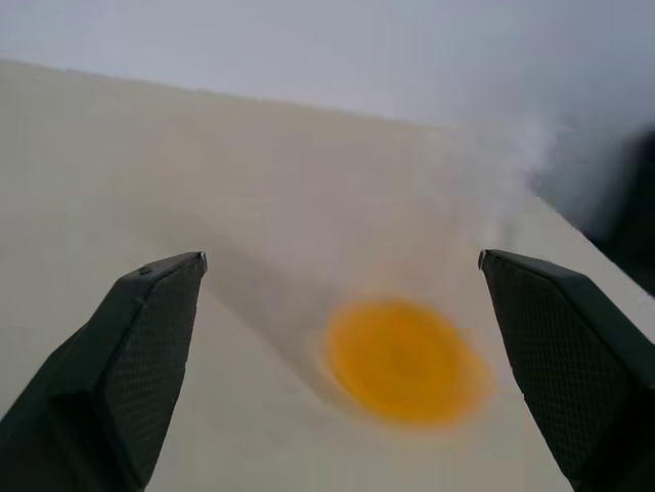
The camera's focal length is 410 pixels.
Camera-to-pixel 638,237 range in millimetres? Leave out the unit.
813
How much larger is the depth of pixel 491,262 than that of pixel 616,330 in millimetres? Leave out the unit.
35
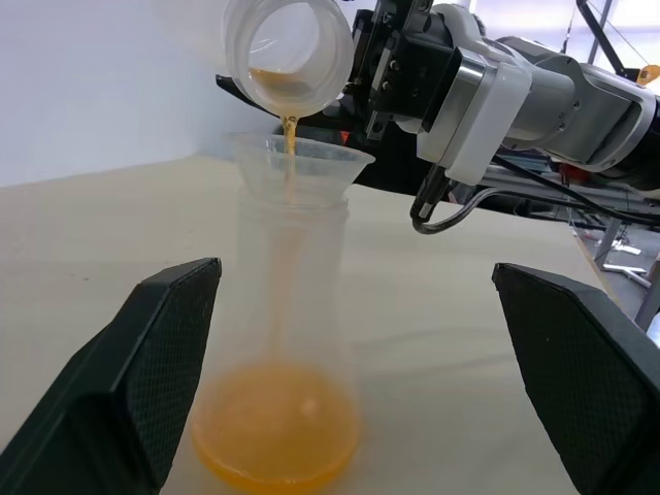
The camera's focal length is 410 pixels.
Camera-to-pixel 305,87 range in millimetres? Leave out the unit.
184
How much larger is the depth of pixel 462,27 than that of pixel 205,308 in millimetres? Leave out the unit.
91
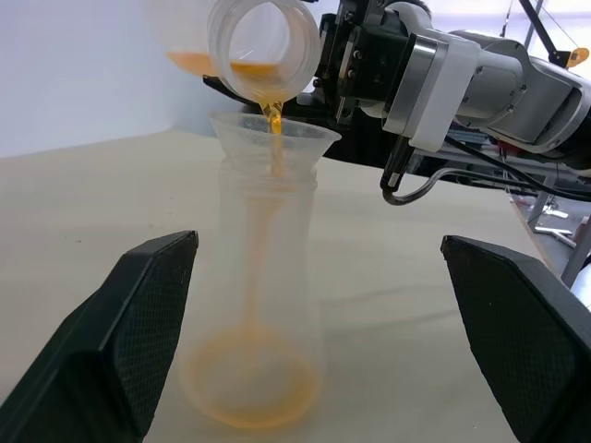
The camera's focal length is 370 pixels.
Camera-to-pixel 114,414 range in millimetres? Leave out the unit.
62
How much larger is the depth of pixel 467,122 than that of pixel 521,393 in millimetres? Leave out the unit.
174
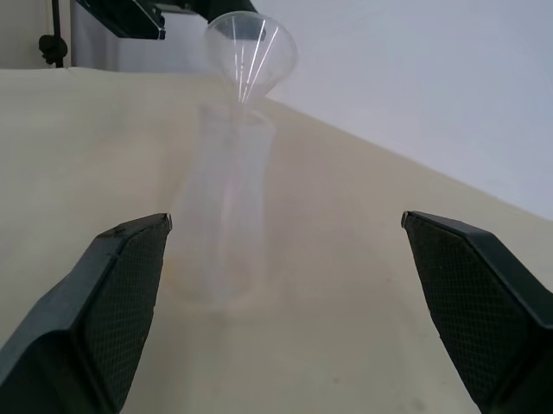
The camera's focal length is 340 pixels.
Camera-to-pixel 473,279 range in millimetres? Leave out the unit.
69
